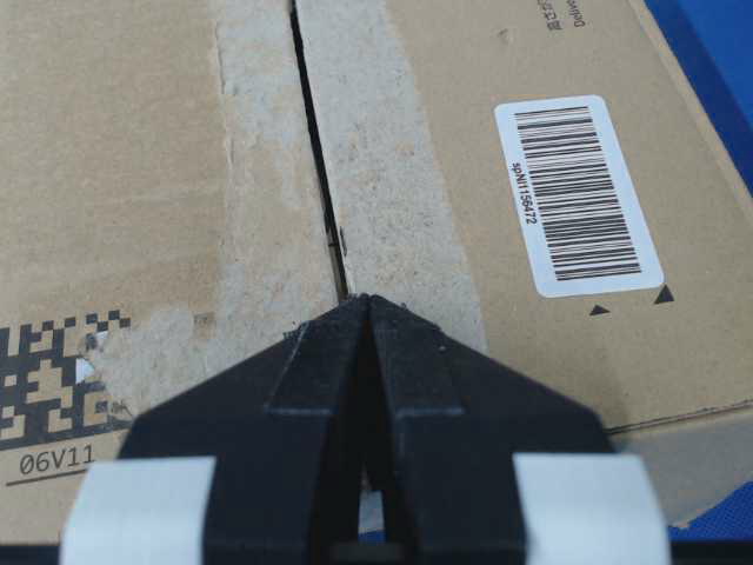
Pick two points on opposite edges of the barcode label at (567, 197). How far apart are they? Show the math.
Physical span: about 2.8 cm
Opposite edges: (518, 210), (631, 182)
Apparent span = sqrt((631 - 518)^2 + (210 - 182)^2) = 116 px
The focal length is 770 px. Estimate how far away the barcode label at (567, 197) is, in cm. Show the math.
Distance = focal length * physical span / apparent span = 770 * 2.8 / 116 = 18.6 cm
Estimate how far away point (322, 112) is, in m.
0.197
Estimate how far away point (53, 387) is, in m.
0.164
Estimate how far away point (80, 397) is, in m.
0.163
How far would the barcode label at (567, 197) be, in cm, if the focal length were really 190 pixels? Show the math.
Distance = focal length * physical span / apparent span = 190 * 2.8 / 116 = 4.6 cm
